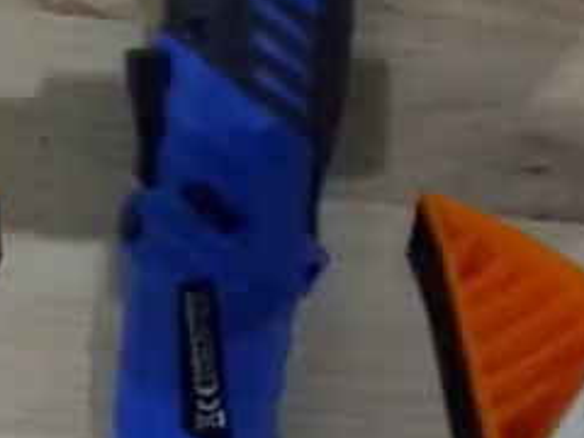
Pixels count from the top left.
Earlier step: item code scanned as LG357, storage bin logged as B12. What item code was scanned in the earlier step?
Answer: LG357
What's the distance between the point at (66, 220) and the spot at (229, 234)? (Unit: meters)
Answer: about 0.063m
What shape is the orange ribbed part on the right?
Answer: It is shaped like a wedge that comes to a point.
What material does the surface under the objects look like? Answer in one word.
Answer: Wood
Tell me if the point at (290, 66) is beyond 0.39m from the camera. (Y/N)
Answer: N
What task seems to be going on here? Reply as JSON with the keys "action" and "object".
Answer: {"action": "reaching toward", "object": "blue and black tool"}
